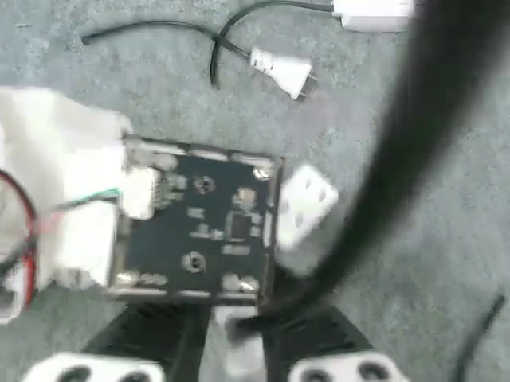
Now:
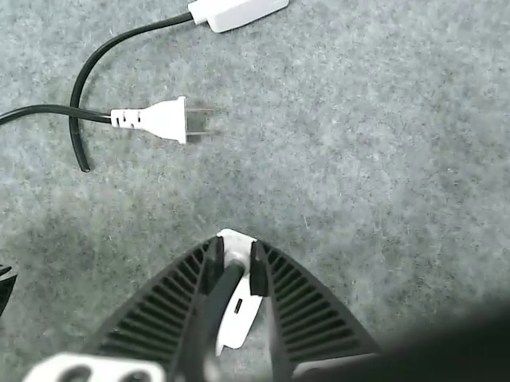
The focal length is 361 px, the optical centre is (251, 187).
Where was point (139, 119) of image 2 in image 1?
[271, 68]
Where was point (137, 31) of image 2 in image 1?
[286, 2]
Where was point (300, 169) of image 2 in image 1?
[366, 150]
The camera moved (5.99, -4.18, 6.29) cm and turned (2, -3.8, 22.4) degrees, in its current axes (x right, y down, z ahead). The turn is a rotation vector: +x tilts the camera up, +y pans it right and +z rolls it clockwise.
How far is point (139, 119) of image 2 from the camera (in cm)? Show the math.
Match in image 1: (271, 68)
Lens distortion: small
Without the rotation = (271, 68) rotated by (-2, 3.8, -22.4) degrees = (250, 78)
Disparity in x = 250 - 139 = 111 px
Pixels from centre = 250 - 251 = -1 px
Depth = (focal length · move right - pixels from centre · move ahead) / disparity = (361 · 5.99 - (-1) · 6.29) / 111 = (2162.39 - (-6.29)) / 111 = 2168.68 / 111 = 19.5 cm
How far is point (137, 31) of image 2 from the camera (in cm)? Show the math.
Match in image 1: (286, 2)
Lens distortion: small
Without the rotation = (286, 2) rotated by (-2, 3.8, -22.4) degrees = (239, 13)
Disparity in x = 239 - 137 = 102 px
Pixels from centre = 239 - 251 = -12 px
Depth = (focal length · move right - pixels from centre · move ahead) / disparity = (361 · 5.99 - (-12) · 6.29) / 102 = (2162.39 - (-75.48)) / 102 = 2237.87 / 102 = 21.9 cm
